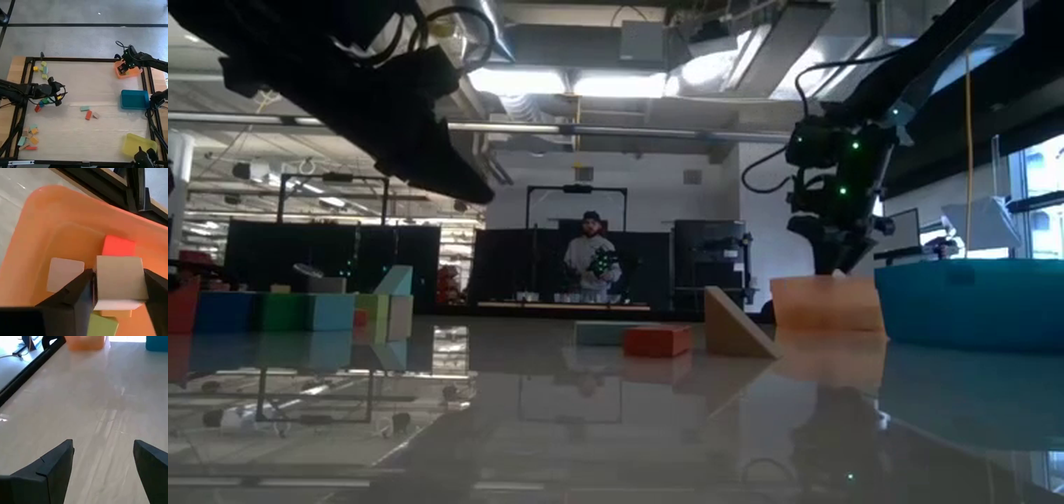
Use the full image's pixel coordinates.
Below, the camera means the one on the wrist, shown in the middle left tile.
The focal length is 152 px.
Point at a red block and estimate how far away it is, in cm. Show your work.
Location: (116, 245)
Endpoints: (103, 245), (134, 246)
Size in the image = √((134 - 103)² + (246 - 245)²) = 31 px
True size ≈ 3.1 cm
Distance from the camera = focal length · true size / size in the image = 152 · 3.1 / 31 = 15.2 cm
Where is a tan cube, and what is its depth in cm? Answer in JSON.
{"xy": [119, 280], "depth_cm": 9.0}
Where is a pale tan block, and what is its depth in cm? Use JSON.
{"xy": [64, 273], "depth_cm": 15.1}
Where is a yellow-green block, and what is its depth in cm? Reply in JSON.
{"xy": [102, 328], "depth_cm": 14.4}
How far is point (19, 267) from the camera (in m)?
0.12
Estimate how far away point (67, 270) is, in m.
0.15
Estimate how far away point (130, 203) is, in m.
0.17
